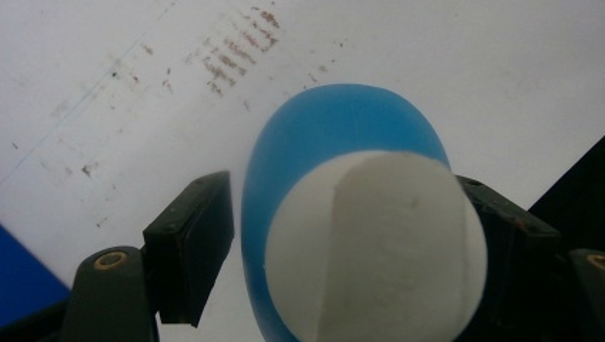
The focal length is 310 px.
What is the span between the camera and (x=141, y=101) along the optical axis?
235 mm

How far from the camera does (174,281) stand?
0.069m

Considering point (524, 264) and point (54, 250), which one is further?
point (54, 250)

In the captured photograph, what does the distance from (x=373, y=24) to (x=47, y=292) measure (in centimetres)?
31.1

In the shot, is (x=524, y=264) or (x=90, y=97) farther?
(x=90, y=97)

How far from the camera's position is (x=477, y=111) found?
232 millimetres

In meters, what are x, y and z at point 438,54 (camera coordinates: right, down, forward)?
(0.102, -0.088, 0.231)

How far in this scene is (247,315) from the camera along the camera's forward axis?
236 millimetres

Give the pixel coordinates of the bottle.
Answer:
(321, 134)

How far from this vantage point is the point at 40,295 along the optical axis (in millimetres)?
219

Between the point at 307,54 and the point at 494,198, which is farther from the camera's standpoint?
the point at 307,54

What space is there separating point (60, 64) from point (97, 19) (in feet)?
0.148

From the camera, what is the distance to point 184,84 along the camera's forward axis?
234 mm

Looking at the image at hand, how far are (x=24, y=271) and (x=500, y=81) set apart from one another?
37.8 cm

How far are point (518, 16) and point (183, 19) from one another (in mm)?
252

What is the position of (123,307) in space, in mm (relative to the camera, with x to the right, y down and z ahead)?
(-31, 23, 53)

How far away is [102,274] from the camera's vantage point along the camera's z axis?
0.061 m

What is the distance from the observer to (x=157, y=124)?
235mm
